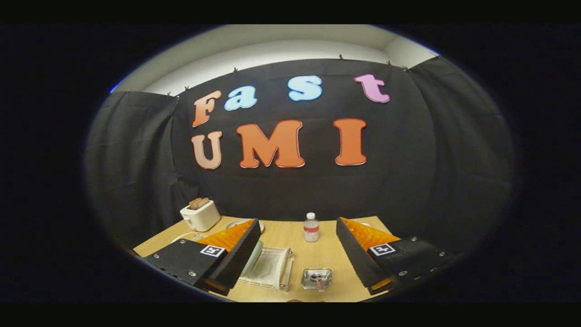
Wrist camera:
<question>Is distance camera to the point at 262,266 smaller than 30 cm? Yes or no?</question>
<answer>no</answer>
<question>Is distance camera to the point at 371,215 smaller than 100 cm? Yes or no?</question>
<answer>yes</answer>
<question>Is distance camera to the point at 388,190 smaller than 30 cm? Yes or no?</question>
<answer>no</answer>
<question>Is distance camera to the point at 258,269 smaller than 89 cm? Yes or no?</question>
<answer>yes</answer>
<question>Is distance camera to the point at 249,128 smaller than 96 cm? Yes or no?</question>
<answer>yes</answer>
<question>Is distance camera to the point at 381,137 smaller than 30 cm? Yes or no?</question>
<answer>no</answer>
